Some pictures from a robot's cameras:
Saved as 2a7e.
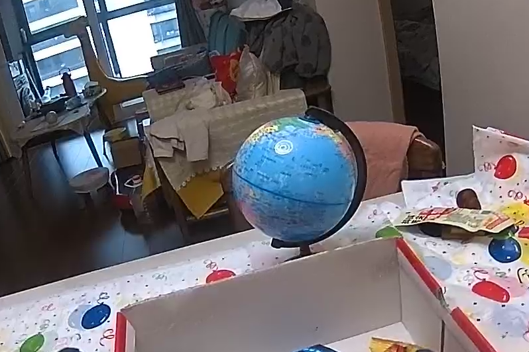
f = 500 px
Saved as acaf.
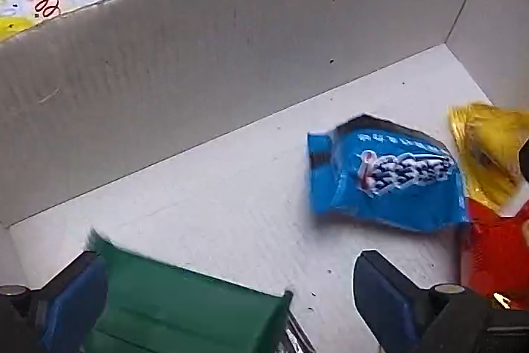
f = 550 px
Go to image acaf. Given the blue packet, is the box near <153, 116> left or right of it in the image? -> left
